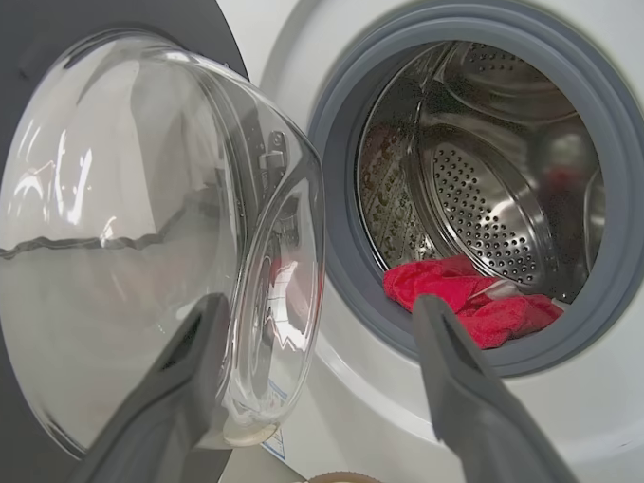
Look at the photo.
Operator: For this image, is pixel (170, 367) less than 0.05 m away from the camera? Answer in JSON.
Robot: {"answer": false}
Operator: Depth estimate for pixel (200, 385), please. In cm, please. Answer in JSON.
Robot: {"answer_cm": 8.3}
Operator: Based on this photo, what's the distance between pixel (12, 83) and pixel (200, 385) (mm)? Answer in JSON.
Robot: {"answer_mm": 194}
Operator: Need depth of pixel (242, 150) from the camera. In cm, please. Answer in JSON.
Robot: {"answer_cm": 30.7}
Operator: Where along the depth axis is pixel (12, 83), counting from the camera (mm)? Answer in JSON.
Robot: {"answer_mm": 204}
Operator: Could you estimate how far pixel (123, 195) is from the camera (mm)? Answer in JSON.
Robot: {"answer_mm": 239}
